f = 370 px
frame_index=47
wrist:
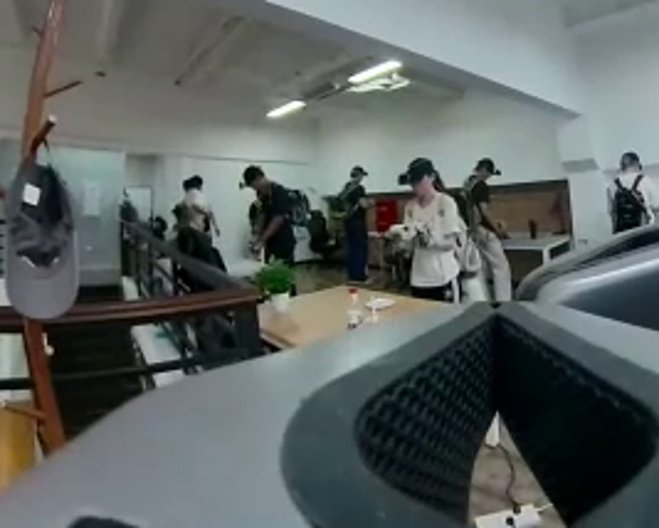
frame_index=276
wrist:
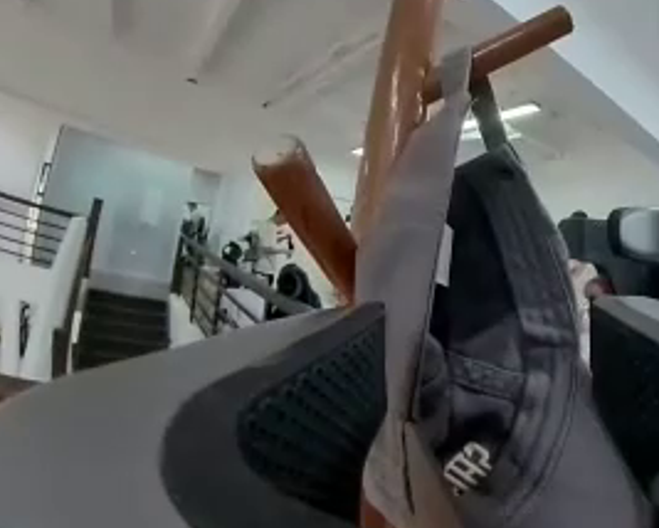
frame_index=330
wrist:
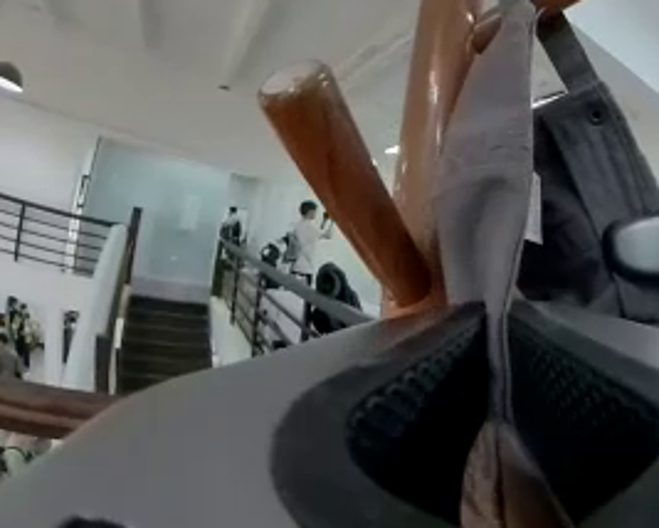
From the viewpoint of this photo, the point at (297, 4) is 329 centimetres away.
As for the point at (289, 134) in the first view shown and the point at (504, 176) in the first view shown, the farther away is the point at (289, 134) in the first view shown.
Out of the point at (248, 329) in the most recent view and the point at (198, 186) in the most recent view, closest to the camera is the point at (248, 329) in the most recent view.
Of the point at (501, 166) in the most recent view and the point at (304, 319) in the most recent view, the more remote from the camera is the point at (304, 319) in the most recent view.
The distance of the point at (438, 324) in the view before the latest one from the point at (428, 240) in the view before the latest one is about 10 centimetres.
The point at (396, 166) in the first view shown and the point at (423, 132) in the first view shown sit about 73 centimetres from each other.
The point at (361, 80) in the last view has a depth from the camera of 452 centimetres.
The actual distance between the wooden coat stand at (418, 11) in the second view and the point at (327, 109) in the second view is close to 614 centimetres.
